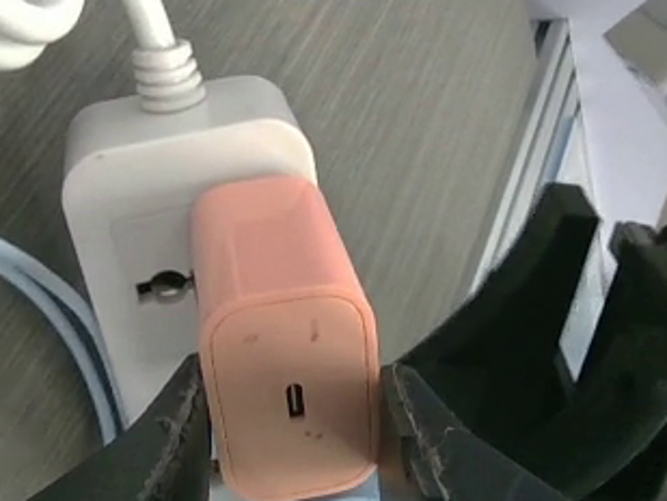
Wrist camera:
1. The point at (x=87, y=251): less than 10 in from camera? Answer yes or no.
yes
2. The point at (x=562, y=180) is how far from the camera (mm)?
602 mm
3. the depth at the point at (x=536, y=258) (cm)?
22.3 cm
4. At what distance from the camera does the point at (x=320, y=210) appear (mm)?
148 mm
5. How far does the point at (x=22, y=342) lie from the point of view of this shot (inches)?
7.2 in
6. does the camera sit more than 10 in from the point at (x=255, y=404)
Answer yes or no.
no
